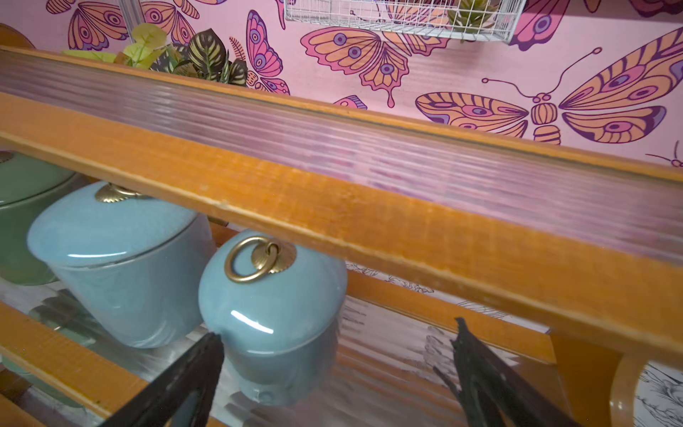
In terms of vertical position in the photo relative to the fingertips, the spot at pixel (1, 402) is further down.
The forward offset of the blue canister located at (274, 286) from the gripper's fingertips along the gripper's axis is 1.9 cm.
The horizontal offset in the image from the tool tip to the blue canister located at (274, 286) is 2.8 cm to the left.
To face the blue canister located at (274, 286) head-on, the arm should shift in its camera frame up.
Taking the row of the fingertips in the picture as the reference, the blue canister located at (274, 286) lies above it.
